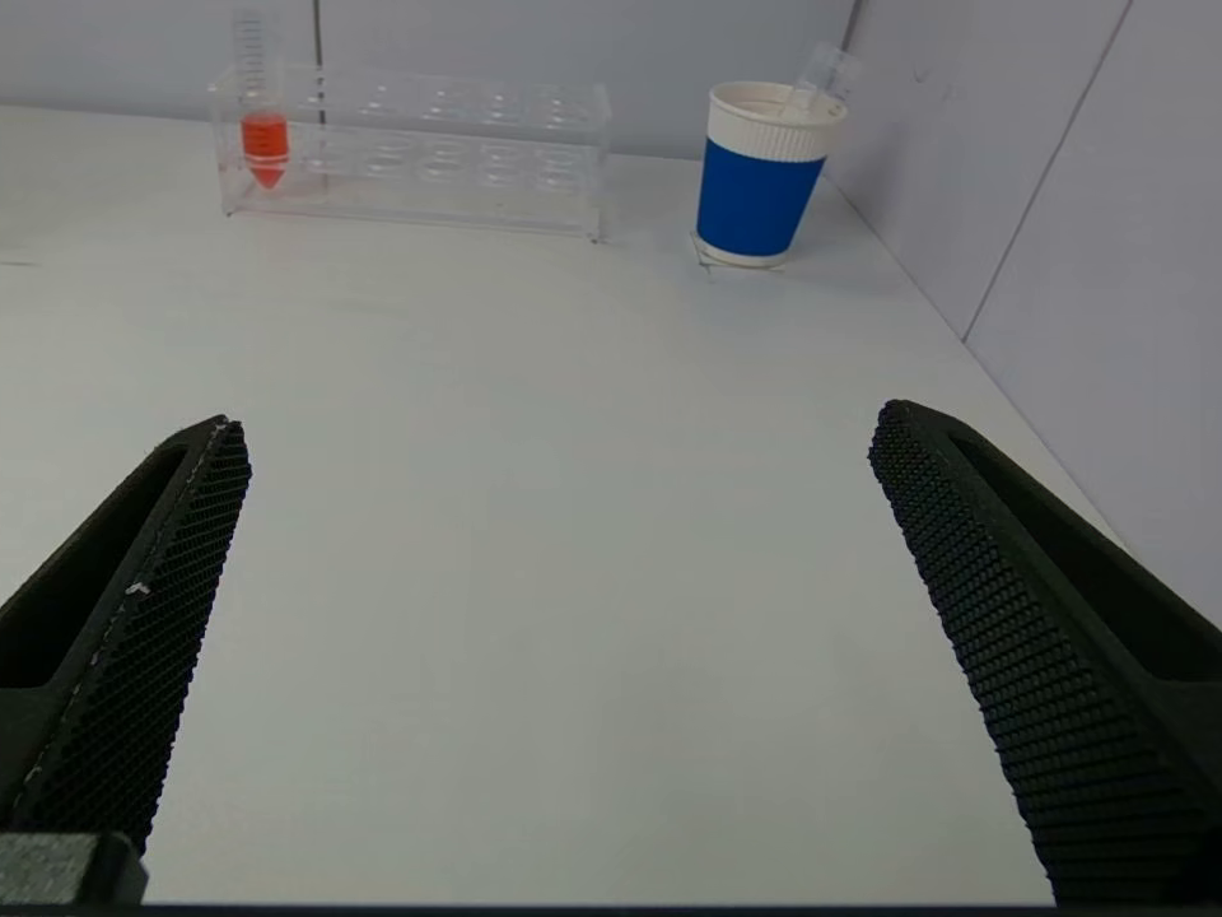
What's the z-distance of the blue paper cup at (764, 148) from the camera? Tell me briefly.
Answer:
The blue paper cup at (764, 148) sits 0.456 meters from the camera.
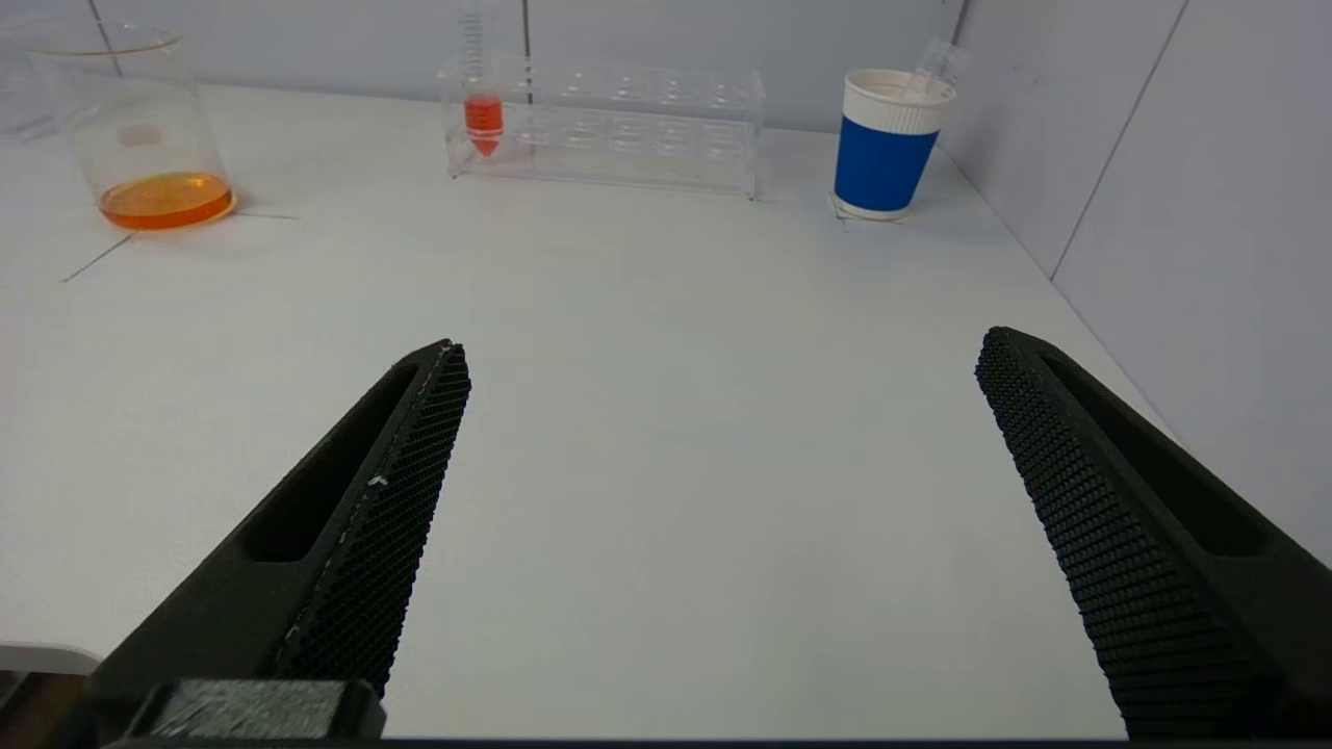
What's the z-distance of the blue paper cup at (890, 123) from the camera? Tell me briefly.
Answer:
The blue paper cup at (890, 123) sits 0.458 meters from the camera.
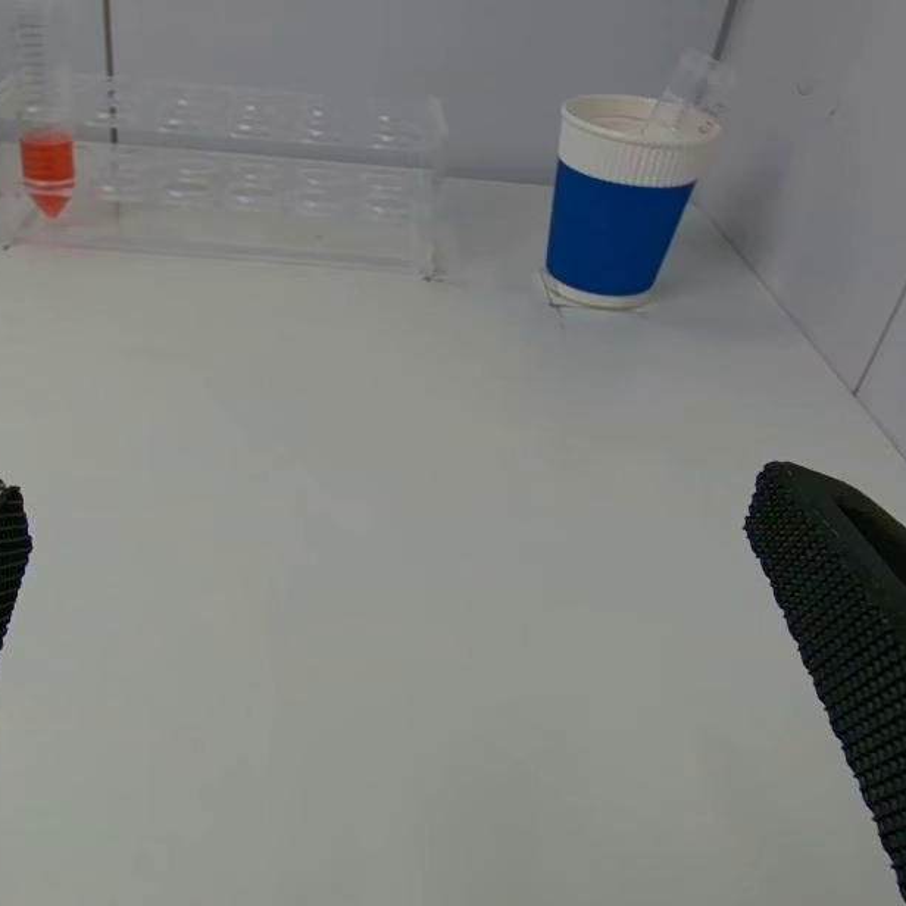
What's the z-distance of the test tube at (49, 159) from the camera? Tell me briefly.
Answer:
The test tube at (49, 159) sits 0.501 meters from the camera.
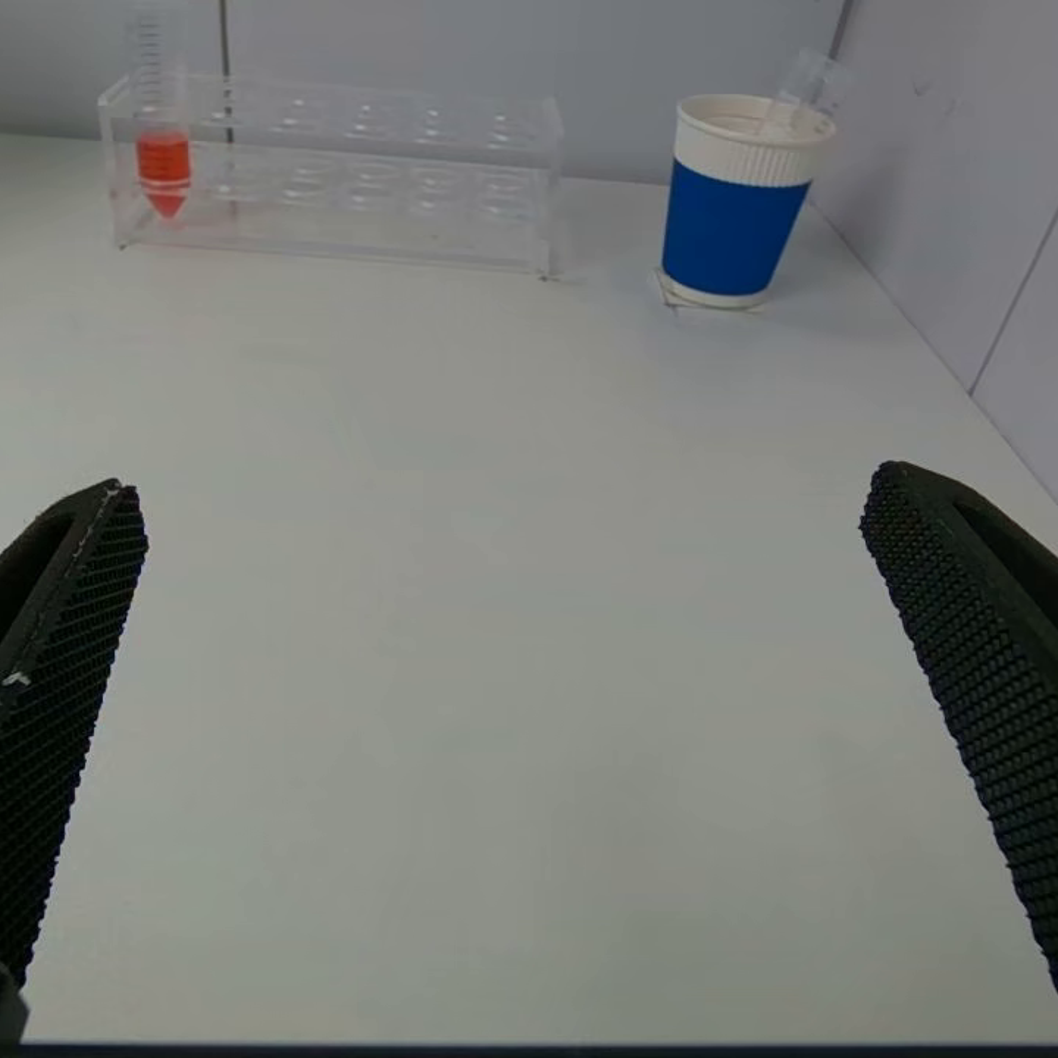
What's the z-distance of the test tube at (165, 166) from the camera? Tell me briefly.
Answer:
The test tube at (165, 166) sits 0.503 meters from the camera.
